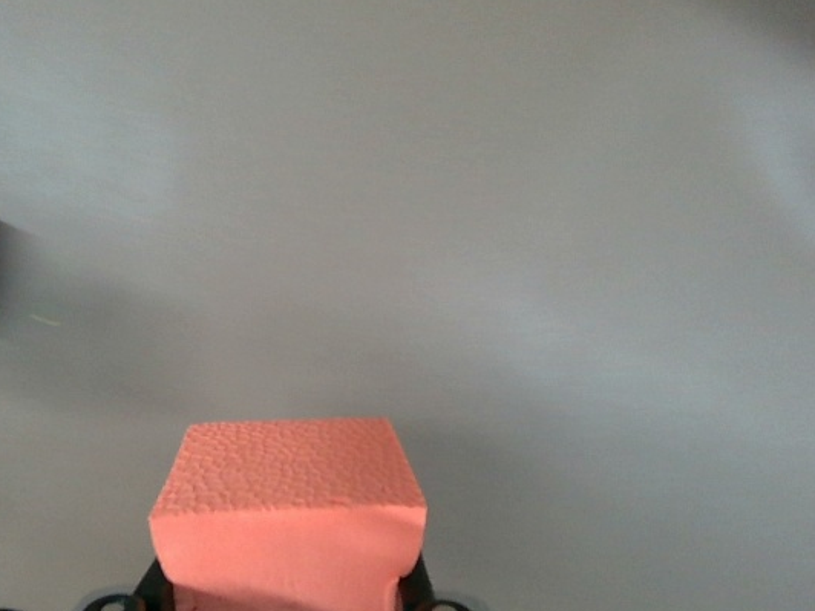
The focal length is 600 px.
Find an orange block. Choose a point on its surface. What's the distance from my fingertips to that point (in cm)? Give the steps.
Where the fingertips would meet: pixel (293, 581), depth ≈ 16.4 cm
Orange block: pixel (287, 526), depth ≈ 12.4 cm
Forward = object depth − fingertip depth = 12.4 − 16.4 = -4.0 cm
Right of the fingertips ≈ 0.1 cm
Down from the fingertips ≈ -2.7 cm
Total distance = √(forward² + right² + down²) = √((-4.0)² + 0.1² + (-2.7)²) = 4.8 cm
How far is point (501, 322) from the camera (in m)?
0.353
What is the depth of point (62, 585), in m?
0.354
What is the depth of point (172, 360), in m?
0.338
